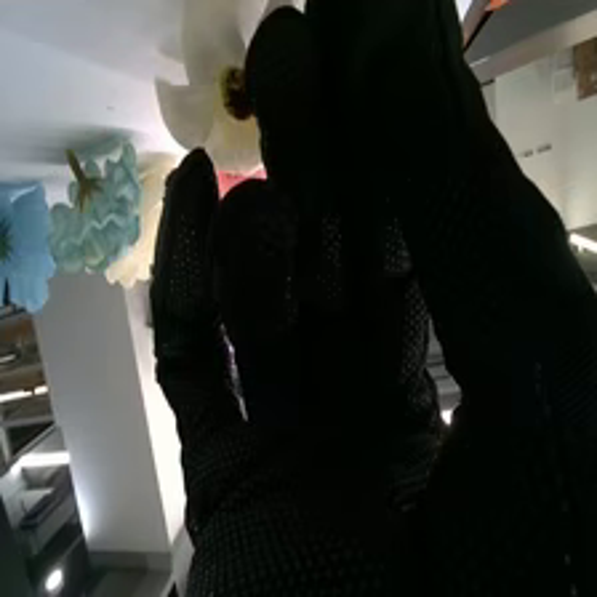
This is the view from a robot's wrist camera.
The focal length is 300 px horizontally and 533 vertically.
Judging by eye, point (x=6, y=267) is 163 mm from the camera.
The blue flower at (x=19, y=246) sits 162 mm from the camera.
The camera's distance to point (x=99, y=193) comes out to 143 mm.
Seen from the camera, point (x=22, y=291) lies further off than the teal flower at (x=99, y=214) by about 26 mm.
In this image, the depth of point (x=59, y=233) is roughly 142 mm.
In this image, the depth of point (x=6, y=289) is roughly 171 mm.
